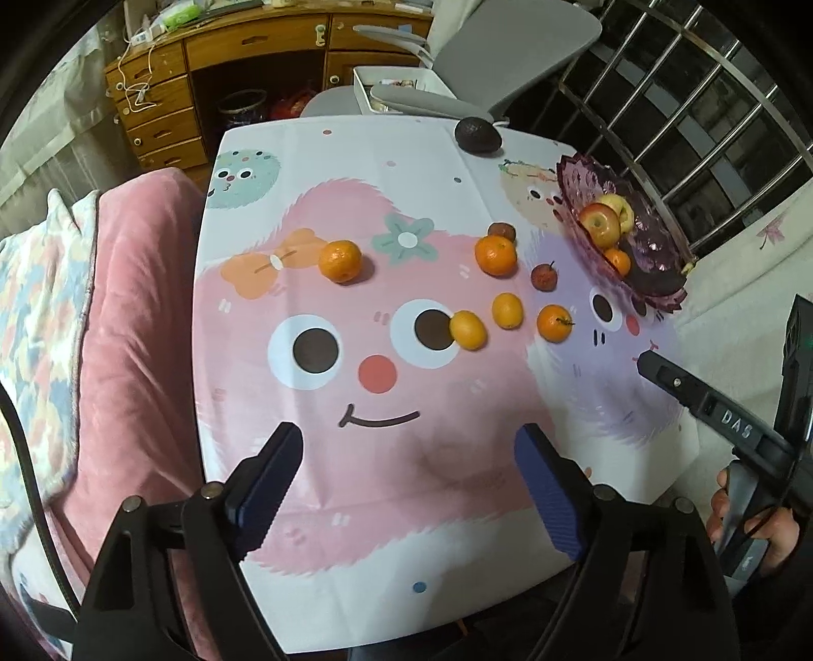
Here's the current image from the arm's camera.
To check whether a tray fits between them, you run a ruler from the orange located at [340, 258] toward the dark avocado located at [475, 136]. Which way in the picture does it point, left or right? right
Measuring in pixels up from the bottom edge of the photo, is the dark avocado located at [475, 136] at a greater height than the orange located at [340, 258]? yes
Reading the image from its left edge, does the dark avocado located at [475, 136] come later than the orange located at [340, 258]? yes
